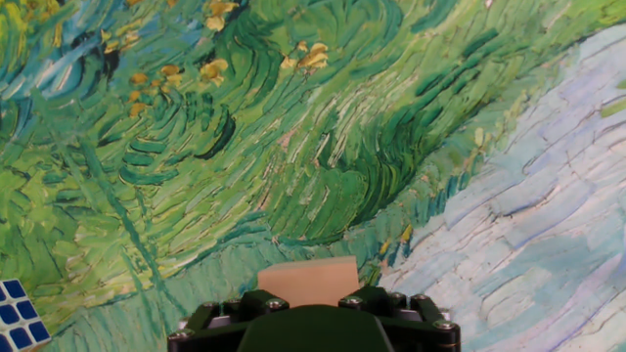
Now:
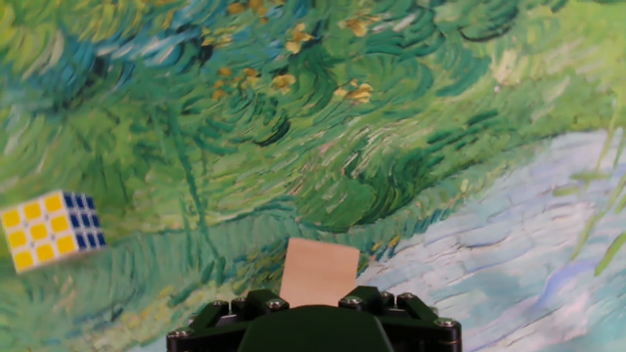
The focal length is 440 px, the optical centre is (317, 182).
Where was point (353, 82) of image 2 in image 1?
[301, 46]
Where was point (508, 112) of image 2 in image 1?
[511, 28]
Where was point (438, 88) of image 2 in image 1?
[412, 22]
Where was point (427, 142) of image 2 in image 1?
[416, 95]
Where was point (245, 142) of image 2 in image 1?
[185, 159]
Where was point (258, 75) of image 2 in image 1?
[181, 71]
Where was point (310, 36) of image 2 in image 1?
[233, 4]
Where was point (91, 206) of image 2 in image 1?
[18, 293]
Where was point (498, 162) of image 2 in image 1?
[515, 95]
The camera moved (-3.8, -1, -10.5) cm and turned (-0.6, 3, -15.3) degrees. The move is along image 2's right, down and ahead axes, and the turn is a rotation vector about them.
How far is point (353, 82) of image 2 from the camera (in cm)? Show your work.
Match in image 1: (301, 46)
Lens distortion: small
With the camera's turn undone = (301, 46) rotated by (0.6, -3, 15.3) degrees = (315, 38)
Shift in y = 38 - 82 = -44 px
Pixels from centre = 38 - 182 = -144 px
Depth = (focal length · move down - pixels from centre · move ahead) / shift = (440 · (-1) - (-144) · (-10.5)) / (-44) = (-440 - 1512) / (-44) = -1952 / (-44) = 44.4 cm
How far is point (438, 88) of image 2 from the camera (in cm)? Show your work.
Match in image 1: (412, 22)
Lens distortion: small
With the camera's turn undone = (412, 22) rotated by (0.6, -3, 15.3) degrees = (428, 46)
Shift in y = 46 - 88 = -42 px
Pixels from centre = 46 - 182 = -136 px
Depth = (focal length · move down - pixels from centre · move ahead) / shift = (440 · (-1) - (-136) · (-10.5)) / (-42) = (-440 - 1428) / (-42) = -1868 / (-42) = 44.5 cm
